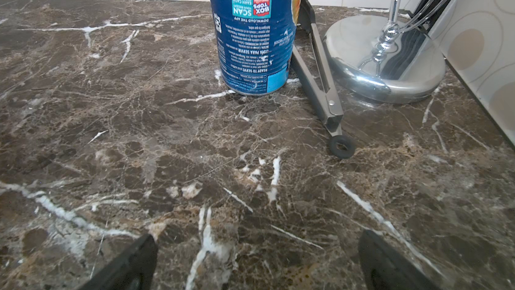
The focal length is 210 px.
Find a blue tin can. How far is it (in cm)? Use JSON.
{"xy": [253, 22], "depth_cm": 16.9}
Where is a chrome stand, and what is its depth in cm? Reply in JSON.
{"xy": [410, 70], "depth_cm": 23.7}
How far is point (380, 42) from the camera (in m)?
0.253
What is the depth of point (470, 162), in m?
0.192
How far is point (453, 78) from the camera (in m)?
0.258
